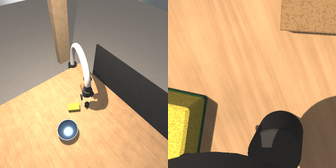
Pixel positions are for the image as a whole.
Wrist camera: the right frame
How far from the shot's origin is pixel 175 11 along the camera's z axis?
233 millimetres

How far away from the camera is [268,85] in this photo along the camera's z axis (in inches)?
9.04

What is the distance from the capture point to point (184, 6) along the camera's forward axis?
230mm

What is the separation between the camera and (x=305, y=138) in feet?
0.76

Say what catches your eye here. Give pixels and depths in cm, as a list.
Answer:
- cylinder [279, 140]: 19.2 cm
